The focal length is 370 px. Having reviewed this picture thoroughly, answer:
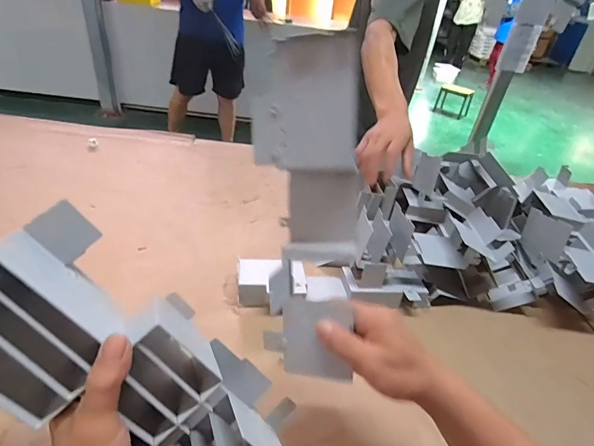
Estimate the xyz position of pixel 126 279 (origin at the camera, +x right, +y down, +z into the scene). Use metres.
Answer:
(-0.290, 0.097, 0.628)

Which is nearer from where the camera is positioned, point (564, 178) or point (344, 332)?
point (344, 332)

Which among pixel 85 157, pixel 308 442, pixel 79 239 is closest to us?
pixel 79 239

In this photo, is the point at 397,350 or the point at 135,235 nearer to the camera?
the point at 397,350

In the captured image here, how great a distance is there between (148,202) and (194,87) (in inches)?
69.84

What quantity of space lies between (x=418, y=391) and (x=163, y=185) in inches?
27.98

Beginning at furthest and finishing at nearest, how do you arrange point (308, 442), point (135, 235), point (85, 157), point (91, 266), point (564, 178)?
point (85, 157) → point (564, 178) → point (135, 235) → point (91, 266) → point (308, 442)

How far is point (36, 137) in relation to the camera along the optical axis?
1.002 m

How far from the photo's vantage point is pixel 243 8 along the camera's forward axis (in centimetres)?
215.6

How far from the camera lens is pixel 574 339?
608 mm

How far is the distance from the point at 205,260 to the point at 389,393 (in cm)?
44.4

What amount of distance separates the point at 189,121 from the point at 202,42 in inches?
21.90

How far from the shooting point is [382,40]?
77.6 cm

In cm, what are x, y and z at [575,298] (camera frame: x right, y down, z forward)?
(46.4, 12.5, 61.4)

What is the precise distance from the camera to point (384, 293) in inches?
24.49

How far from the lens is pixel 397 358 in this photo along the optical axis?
333mm

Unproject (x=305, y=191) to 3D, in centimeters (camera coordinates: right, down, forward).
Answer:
(0.9, -3.1, 36.3)

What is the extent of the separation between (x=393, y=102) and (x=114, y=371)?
2.147 ft

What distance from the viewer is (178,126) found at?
2504 millimetres

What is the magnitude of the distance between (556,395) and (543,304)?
0.704ft

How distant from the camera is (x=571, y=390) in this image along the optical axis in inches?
20.54

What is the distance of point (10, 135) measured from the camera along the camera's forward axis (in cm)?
100.0

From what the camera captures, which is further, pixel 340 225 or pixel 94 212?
pixel 94 212
